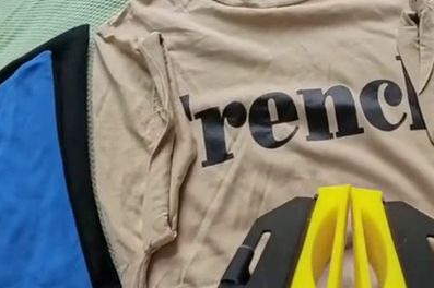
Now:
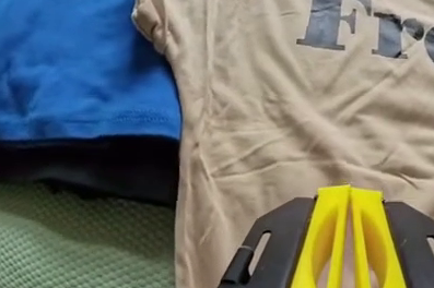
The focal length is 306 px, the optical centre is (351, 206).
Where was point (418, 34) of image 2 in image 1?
[241, 117]
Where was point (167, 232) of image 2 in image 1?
out of view
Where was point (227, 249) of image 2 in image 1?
out of view
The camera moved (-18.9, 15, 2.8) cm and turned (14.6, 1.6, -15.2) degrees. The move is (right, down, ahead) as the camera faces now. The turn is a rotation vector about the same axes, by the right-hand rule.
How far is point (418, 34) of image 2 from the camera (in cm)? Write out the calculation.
Match in image 1: (241, 117)
Lens distortion: too large to triangulate
Depth: about 30.9 cm
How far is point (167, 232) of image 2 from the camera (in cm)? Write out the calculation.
Match in image 1: out of view, so can't triangulate
Depth: about 22.2 cm
